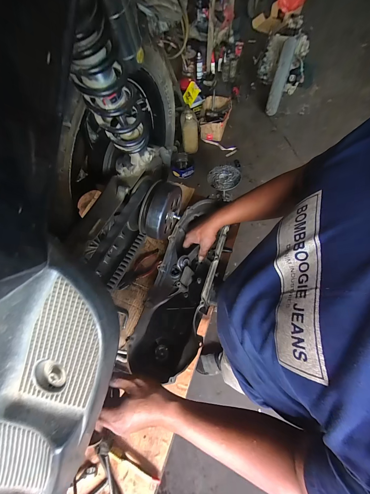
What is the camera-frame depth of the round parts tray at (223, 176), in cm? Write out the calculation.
Opposite edges: (207, 178), (240, 178)
Actual size parallel to the image plane ≈ 22.1 cm
Apparent size = 240 - 207 = 33 px
Focal length ≈ 210 px
Distance = focal length * actual size / apparent size = 210 * 22.1 / 33 = 140.6 cm
